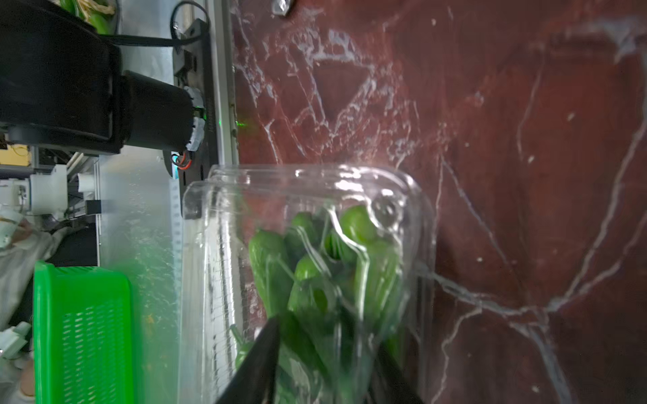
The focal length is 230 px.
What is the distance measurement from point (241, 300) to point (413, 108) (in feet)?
0.68

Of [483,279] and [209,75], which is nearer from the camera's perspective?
[483,279]

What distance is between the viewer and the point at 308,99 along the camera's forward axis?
16.4 centimetres

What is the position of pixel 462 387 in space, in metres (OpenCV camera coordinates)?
(0.070, 0.085, 0.109)

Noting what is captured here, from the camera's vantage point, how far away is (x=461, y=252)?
108 mm

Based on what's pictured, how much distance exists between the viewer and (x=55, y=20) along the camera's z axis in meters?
0.14

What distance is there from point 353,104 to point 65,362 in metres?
0.51

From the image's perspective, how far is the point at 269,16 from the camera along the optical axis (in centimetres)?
18.7

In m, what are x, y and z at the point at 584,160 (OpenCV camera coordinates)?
(0.100, -0.013, 0.084)

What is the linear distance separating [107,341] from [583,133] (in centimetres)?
57.5

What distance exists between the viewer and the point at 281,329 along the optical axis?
0.09 meters

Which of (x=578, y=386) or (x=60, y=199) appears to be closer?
(x=578, y=386)

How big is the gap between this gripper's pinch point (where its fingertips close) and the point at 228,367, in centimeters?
19.7

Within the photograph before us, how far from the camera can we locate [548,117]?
90 mm

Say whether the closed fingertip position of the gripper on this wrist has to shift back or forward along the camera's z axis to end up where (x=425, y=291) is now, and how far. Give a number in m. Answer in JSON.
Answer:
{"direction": "forward", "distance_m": 0.023}

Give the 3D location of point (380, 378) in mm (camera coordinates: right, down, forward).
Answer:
(18, 47, 64)

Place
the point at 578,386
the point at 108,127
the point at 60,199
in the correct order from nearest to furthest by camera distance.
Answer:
the point at 578,386 < the point at 108,127 < the point at 60,199

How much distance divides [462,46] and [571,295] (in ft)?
0.35

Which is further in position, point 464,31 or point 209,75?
point 209,75

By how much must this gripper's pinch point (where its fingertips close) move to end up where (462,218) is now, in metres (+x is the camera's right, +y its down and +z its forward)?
(0.069, -0.042, 0.013)

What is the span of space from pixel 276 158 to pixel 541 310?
0.17m

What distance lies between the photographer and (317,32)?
157 mm

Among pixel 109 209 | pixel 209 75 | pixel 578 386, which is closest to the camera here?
pixel 578 386

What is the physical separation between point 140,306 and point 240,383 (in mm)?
445

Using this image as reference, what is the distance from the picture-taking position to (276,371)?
0.272ft

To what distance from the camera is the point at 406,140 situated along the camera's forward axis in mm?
123

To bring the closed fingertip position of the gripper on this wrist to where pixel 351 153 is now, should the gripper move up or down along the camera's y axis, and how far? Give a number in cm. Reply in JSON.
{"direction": "up", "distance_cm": 7.7}
